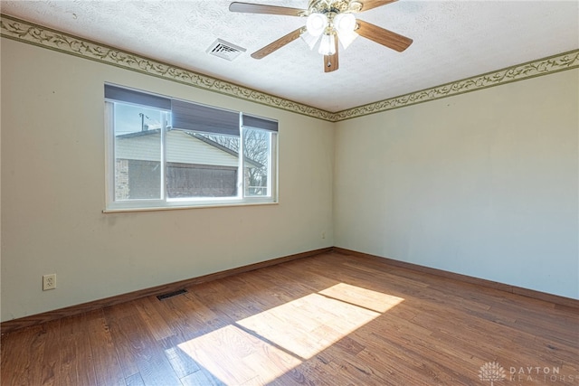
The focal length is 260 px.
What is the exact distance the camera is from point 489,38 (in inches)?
85.7

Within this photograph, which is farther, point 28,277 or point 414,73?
point 414,73

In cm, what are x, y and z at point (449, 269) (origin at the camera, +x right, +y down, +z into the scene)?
(199, 96, 322)

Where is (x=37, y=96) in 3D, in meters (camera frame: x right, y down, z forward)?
(-2.00, -0.77, 2.05)

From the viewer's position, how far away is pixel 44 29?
80.7 inches

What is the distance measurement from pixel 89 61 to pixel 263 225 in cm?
250

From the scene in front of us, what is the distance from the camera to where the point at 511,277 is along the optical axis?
2771mm

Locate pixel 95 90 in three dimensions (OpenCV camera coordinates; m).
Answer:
(-1.71, -0.90, 2.28)

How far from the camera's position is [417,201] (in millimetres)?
3502

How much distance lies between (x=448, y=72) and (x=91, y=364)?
4.05 metres

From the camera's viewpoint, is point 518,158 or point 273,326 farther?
point 518,158

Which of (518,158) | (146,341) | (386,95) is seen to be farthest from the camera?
(386,95)

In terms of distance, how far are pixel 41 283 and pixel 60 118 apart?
53.0 inches

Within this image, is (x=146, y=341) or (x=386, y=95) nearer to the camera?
(x=146, y=341)

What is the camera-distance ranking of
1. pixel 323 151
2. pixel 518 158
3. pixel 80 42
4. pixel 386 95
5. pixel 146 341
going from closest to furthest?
pixel 146 341
pixel 80 42
pixel 518 158
pixel 386 95
pixel 323 151

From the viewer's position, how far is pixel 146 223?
2.58m

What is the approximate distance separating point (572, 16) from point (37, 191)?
4269 millimetres

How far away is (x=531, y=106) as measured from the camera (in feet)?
8.68

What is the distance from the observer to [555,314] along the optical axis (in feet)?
7.53

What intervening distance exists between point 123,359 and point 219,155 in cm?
217

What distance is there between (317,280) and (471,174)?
2.20 m

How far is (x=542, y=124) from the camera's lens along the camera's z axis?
259cm

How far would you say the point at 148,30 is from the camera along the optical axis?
2092 millimetres
